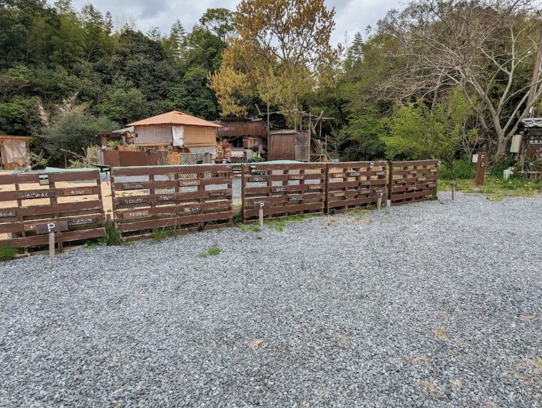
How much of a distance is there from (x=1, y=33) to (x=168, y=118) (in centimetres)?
1870

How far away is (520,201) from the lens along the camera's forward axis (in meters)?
7.19

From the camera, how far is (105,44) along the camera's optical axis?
28575mm

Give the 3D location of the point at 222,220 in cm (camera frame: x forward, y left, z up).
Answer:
(534, 82, -29)

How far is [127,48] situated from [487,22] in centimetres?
2743

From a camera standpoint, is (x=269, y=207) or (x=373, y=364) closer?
(x=373, y=364)

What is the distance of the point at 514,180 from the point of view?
9.37m

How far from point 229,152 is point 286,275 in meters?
13.1

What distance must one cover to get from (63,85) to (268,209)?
24.1 m

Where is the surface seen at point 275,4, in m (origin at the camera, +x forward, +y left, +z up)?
(16.88, -0.33, 10.99)

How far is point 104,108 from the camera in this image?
22357 mm

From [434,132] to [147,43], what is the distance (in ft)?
91.0

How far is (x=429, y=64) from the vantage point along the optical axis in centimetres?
1089

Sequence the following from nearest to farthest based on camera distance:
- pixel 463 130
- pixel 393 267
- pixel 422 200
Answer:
pixel 393 267
pixel 422 200
pixel 463 130

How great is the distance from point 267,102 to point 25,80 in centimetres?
1644

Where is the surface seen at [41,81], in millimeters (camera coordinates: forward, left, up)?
(22382, 15863, 8496)

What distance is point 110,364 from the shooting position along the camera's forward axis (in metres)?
2.10

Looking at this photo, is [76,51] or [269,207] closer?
[269,207]

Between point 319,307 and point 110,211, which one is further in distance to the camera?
point 110,211

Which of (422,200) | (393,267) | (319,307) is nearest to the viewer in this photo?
(319,307)

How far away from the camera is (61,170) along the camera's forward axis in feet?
14.7

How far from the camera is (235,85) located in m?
19.8

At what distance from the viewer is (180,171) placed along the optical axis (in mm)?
4785
